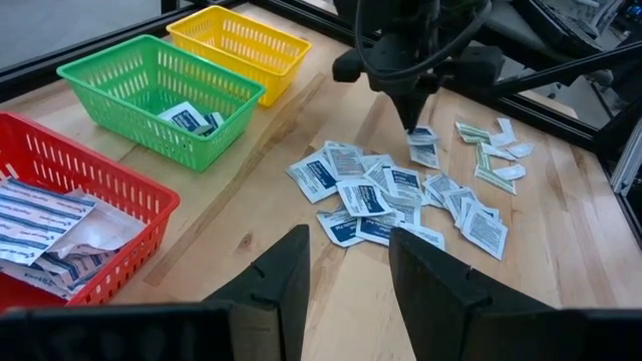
Q: If the arm reached for the image centre instead of the striped white-and-blue packet at pixel (41, 214), which way would it be off from the striped white-and-blue packet at pixel (41, 214), left or right?
A) left
B) right
A: B
Q: Which sideways direction, left or right, would bring the gripper nearer to the striped white-and-blue packet at pixel (41, 214) as the camera sees it?
A) right
B) left
A: B
